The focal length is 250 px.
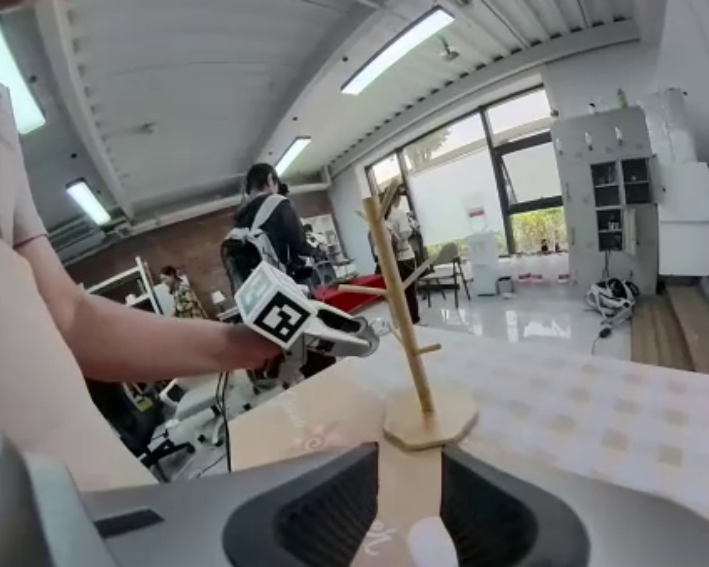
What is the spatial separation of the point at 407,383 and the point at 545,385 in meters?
0.264

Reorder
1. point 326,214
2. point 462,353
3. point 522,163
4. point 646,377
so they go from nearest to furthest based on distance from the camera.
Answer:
point 646,377 → point 462,353 → point 522,163 → point 326,214

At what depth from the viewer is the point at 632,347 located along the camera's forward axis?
984 millimetres

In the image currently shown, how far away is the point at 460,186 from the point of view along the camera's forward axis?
3626 mm

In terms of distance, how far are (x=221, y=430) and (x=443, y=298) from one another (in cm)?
312.2

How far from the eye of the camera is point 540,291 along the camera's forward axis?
8.306 feet

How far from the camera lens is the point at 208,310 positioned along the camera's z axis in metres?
4.449

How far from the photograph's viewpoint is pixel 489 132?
3.036 metres

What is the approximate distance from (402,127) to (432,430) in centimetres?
438.9

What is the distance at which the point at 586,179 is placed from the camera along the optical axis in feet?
5.774

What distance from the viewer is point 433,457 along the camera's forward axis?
0.272 metres

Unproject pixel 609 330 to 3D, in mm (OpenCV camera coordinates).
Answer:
(1962, 296, 1321)

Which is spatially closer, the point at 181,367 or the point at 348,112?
the point at 181,367

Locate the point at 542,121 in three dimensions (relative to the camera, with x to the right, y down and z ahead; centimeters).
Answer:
(224.2, -222.7, 247.4)

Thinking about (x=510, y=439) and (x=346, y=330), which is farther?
(x=346, y=330)

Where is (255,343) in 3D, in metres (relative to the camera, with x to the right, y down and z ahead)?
(-0.136, 0.077, 0.335)

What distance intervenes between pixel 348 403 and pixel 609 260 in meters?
2.813

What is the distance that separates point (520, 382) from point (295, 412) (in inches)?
18.11

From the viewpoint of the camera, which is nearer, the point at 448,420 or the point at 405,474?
the point at 405,474

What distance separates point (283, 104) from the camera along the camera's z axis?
269.1 cm

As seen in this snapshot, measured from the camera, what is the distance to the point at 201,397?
70.30 inches

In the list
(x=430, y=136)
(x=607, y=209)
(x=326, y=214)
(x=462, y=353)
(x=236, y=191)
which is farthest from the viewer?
(x=326, y=214)
